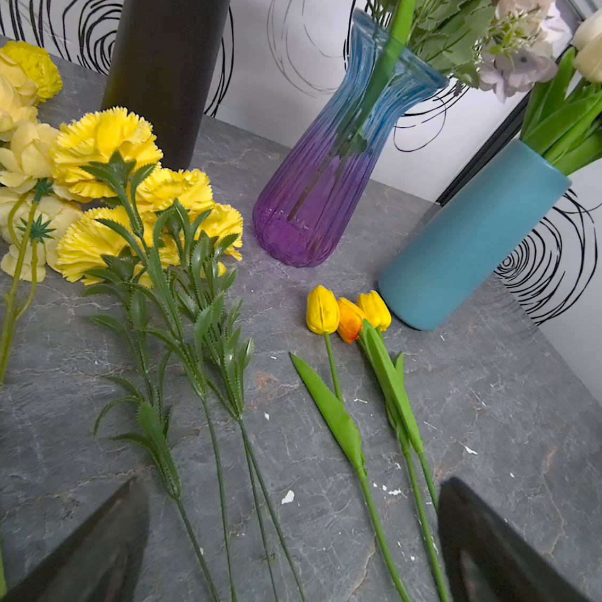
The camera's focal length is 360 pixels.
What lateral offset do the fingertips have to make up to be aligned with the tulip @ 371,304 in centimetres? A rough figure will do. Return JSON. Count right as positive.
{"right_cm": 8}
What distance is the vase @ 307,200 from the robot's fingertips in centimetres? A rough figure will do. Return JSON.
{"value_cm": 30}
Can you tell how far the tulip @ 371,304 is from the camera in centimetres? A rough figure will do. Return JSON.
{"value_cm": 39}
